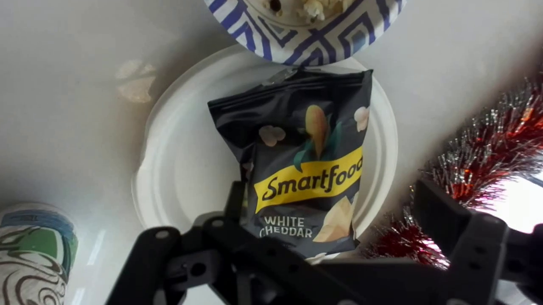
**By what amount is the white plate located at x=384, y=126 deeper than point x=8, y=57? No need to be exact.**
83 millimetres.

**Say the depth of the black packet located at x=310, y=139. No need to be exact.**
207 millimetres.

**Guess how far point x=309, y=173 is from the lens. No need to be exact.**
213 millimetres.

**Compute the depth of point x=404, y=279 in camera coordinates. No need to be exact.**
88 millimetres.

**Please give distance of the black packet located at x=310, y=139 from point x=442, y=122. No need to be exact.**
171 millimetres.

